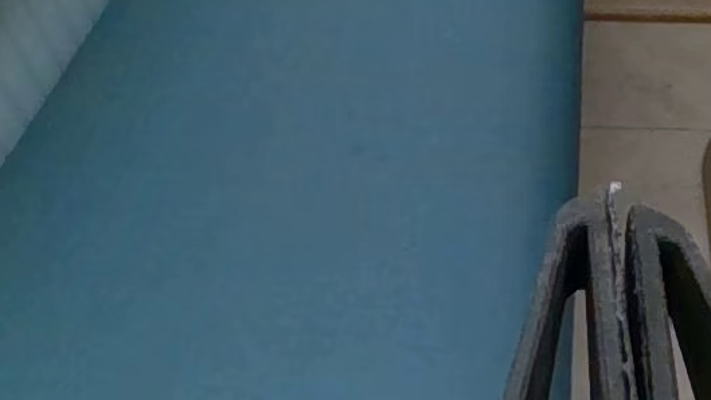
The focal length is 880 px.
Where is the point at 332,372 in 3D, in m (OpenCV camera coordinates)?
(-0.012, 0.110, 0.566)

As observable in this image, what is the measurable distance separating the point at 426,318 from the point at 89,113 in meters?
0.374

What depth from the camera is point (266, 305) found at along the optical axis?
2.014 ft

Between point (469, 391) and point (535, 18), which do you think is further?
point (535, 18)

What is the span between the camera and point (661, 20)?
4.956ft

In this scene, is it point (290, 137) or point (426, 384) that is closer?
point (426, 384)

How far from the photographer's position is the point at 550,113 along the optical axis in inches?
27.45

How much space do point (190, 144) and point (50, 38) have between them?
19.1cm

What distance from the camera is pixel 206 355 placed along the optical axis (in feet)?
1.955

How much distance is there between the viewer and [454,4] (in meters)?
0.823

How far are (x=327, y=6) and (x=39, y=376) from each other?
0.422m

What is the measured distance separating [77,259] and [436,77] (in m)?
0.313

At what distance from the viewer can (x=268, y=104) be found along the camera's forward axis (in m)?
0.765

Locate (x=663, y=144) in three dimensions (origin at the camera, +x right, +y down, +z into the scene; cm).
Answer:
(47.5, -8.9, 129.7)

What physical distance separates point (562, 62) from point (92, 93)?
406 millimetres

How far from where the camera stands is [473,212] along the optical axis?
2.086 ft

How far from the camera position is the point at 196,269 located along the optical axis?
647mm

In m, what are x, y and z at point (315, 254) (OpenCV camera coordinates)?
(-0.025, 0.039, 0.635)

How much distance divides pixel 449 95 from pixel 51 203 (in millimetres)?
319

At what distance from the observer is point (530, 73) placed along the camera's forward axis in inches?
28.85
